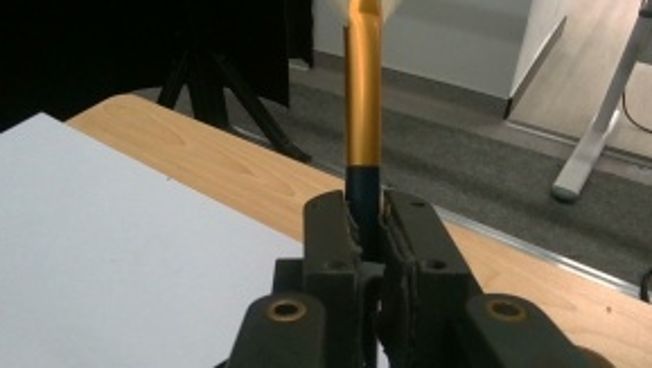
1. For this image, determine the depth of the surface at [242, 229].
Roughly 14.8 inches.
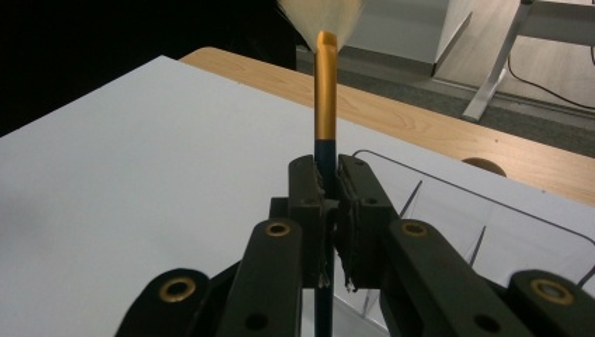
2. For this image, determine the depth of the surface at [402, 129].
Roughly 15.4 inches.
